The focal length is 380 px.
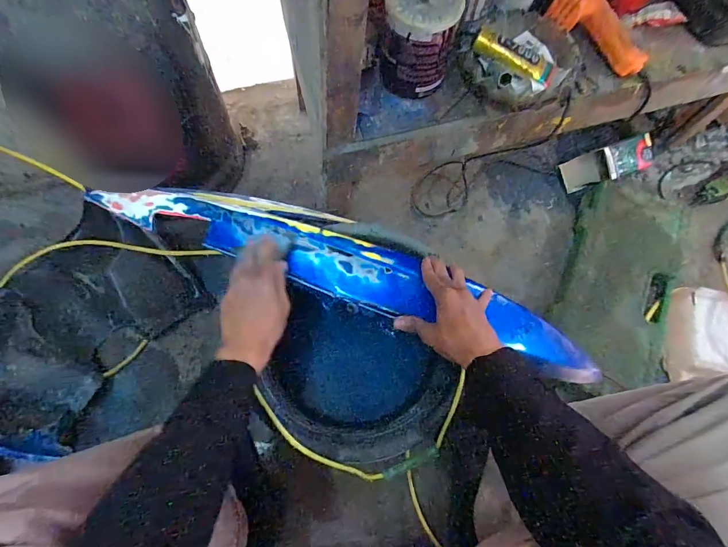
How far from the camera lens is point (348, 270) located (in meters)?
0.550

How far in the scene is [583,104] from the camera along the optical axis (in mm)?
672

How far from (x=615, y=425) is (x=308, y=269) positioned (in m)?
0.445

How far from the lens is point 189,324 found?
0.802 meters

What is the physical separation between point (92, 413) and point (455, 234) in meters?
0.808

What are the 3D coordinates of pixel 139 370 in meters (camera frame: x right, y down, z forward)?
(-0.440, 0.191, 0.754)

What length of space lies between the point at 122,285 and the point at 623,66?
990mm

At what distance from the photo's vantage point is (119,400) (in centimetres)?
72.6

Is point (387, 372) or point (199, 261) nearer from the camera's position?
point (387, 372)

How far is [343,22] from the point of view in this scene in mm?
420

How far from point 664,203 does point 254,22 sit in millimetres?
1032

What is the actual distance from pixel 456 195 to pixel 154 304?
2.300 ft

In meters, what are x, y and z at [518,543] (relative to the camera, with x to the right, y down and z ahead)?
(0.154, 0.270, 0.384)

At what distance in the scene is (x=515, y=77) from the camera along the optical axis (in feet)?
1.955

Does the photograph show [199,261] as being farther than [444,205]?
No

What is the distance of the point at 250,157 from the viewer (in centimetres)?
93.9

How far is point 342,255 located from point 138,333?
1.617 feet

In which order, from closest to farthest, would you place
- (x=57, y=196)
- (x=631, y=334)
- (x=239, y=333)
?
(x=239, y=333) → (x=631, y=334) → (x=57, y=196)

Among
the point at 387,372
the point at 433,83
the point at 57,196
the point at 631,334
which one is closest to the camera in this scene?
the point at 387,372

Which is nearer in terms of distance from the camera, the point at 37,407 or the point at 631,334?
the point at 37,407

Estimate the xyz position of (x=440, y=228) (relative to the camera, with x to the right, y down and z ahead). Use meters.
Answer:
(0.176, -0.103, 0.891)

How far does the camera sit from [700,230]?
0.884m

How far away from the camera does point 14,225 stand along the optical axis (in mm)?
864
